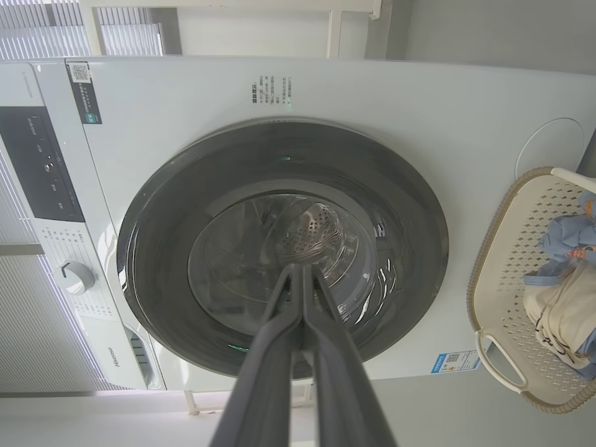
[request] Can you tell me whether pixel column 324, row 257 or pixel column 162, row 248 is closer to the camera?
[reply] pixel column 162, row 248
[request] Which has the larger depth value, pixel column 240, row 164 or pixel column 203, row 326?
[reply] pixel column 203, row 326
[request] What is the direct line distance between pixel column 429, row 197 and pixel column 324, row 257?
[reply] 204 mm
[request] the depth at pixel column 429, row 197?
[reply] 384 mm
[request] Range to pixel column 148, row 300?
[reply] 441 mm
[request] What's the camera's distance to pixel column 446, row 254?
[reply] 436 mm
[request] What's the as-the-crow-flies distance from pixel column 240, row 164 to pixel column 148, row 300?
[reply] 252 mm
